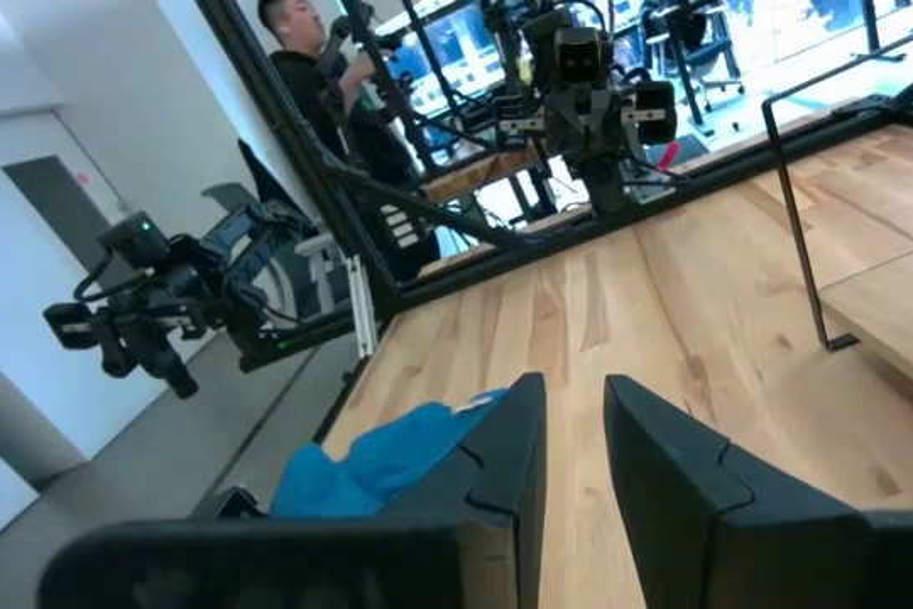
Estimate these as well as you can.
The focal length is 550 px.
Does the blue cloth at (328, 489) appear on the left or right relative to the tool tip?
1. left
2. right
1
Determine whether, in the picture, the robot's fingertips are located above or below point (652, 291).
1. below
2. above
1
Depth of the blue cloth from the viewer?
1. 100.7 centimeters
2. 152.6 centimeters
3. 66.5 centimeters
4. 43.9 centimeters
4
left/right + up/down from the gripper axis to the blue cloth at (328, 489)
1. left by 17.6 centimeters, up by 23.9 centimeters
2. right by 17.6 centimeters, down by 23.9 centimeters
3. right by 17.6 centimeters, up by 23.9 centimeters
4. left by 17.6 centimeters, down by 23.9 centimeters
4
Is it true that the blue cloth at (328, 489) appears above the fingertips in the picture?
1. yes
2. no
2
